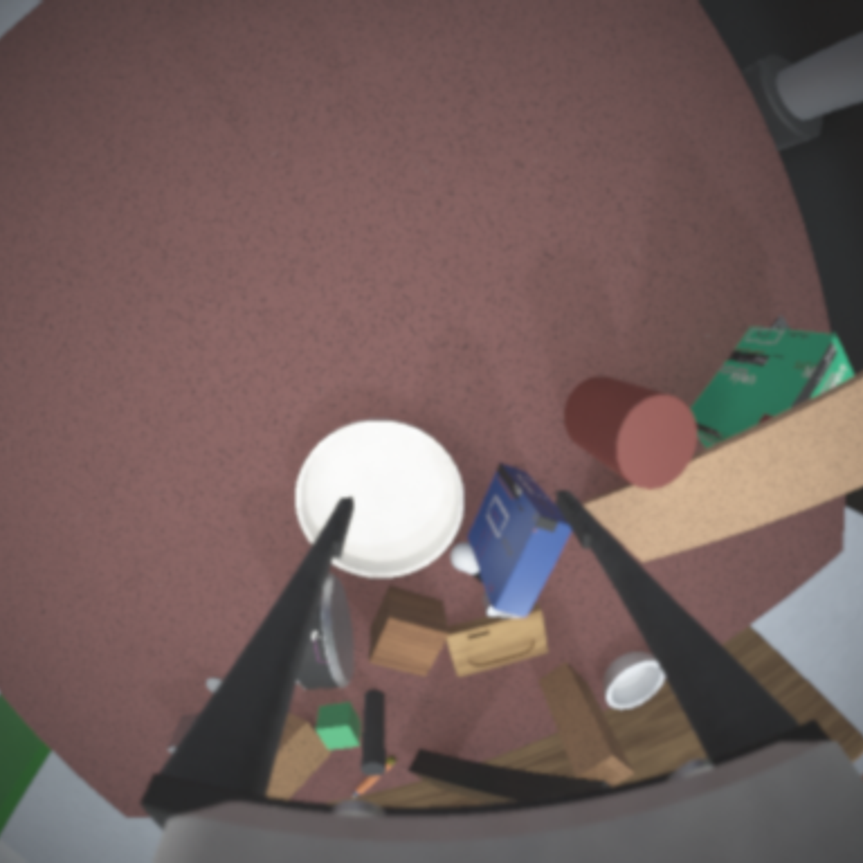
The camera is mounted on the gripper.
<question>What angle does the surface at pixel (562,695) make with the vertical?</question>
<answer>0°.</answer>
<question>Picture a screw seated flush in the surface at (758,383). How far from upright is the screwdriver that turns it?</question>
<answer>90°.</answer>
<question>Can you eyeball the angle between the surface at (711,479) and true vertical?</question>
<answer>47°.</answer>
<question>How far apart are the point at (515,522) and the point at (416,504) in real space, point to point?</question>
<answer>9 cm.</answer>
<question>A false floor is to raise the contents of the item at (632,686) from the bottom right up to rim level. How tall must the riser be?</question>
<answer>2 cm.</answer>
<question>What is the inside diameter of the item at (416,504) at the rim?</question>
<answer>11 cm.</answer>
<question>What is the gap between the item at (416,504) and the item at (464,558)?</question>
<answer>1 cm.</answer>
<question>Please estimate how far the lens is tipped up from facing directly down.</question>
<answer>14°.</answer>
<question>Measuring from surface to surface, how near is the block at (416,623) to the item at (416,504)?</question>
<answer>2 cm.</answer>
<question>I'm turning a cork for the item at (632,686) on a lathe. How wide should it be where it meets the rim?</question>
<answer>6 cm.</answer>
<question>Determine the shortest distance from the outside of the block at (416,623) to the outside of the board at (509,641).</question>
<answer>1 cm.</answer>
